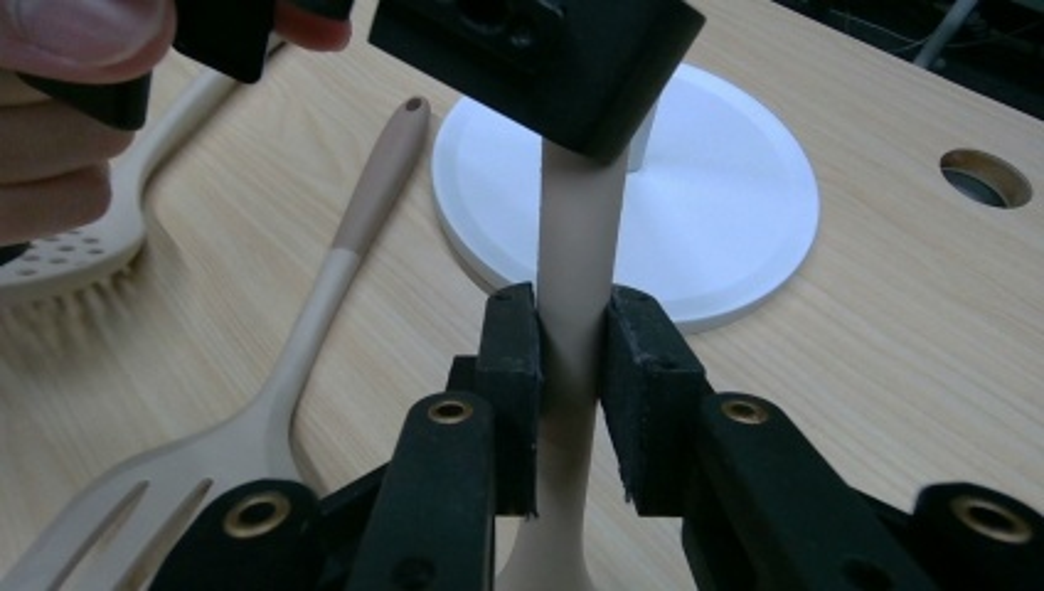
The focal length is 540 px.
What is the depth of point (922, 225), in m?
0.292
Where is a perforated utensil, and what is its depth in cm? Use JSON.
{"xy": [136, 508], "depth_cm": 17.4}
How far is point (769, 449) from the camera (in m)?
0.062
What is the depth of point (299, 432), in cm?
21.5
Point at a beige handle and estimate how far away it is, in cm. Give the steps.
Position in the image: (397, 148)
Opposite edges: (364, 165), (402, 184)
Apparent size = √((402 − 364)² + (184 − 165)²) = 42 px
True size ≈ 2.2 cm
Distance = focal length × true size / apparent size = 540 × 2.2 / 42 = 28.3 cm
